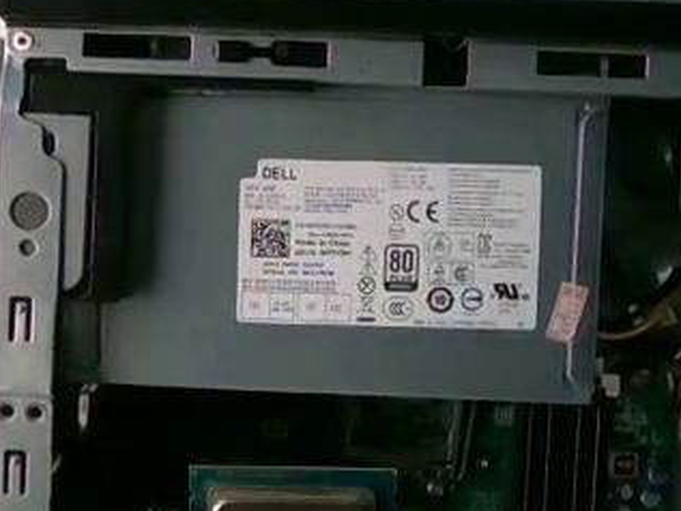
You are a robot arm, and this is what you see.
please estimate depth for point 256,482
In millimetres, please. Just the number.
154
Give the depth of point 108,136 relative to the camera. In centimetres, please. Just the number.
20.3
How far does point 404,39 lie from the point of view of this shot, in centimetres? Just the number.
21.0
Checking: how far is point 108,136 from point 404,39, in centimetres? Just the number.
7.7
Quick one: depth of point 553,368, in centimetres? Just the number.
22.9
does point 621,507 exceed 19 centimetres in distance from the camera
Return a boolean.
true
